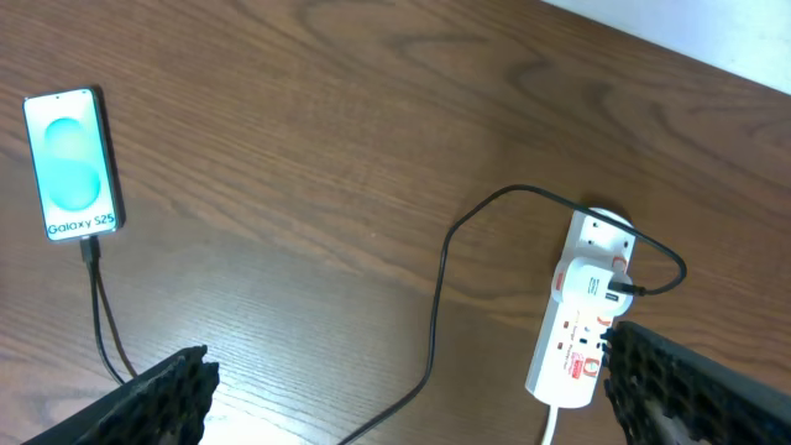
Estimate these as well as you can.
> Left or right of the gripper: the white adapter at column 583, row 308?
right
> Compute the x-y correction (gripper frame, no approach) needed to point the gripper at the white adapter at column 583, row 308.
right: 18.0 cm; down: 16.1 cm
